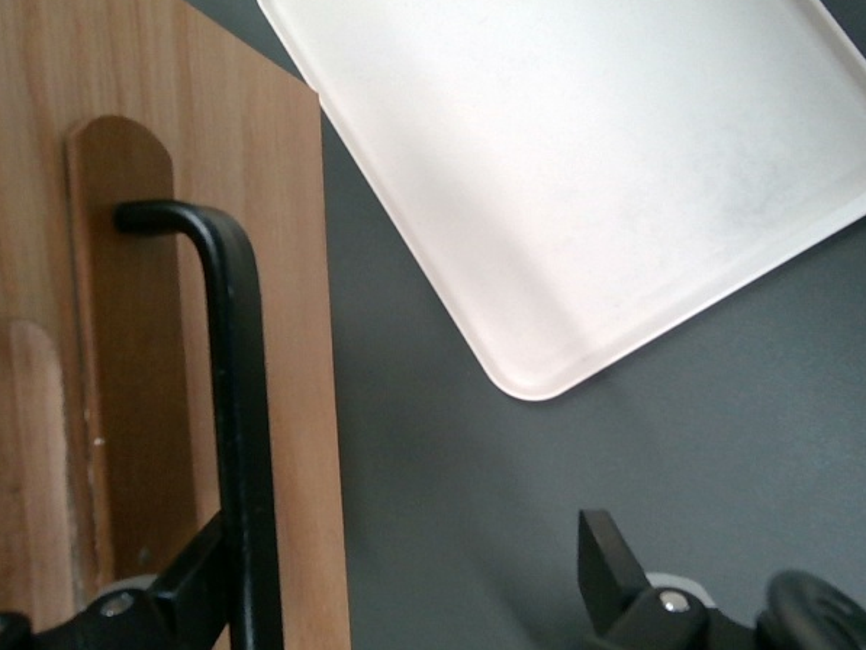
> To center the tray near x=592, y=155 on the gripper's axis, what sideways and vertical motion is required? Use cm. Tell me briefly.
Move 10.3 cm right and 13.5 cm up.
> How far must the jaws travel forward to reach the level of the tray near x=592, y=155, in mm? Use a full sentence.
Along where the gripper points, the separation between its tips and the tray near x=592, y=155 is 218 mm.
